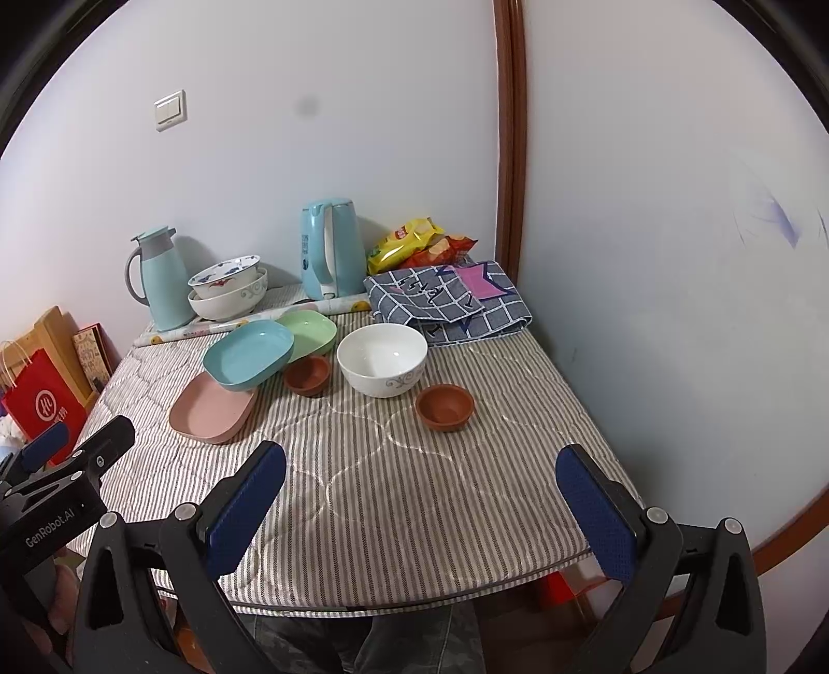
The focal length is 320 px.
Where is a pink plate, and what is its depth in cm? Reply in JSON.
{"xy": [208, 412], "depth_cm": 39.7}
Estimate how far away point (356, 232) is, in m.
0.607
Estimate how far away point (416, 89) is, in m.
0.535
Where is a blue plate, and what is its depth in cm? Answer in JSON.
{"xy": [254, 352], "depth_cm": 45.4}
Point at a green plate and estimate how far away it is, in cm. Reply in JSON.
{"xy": [315, 333], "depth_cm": 54.9}
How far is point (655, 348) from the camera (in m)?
0.382
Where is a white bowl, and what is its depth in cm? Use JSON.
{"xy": [381, 359], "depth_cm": 46.3}
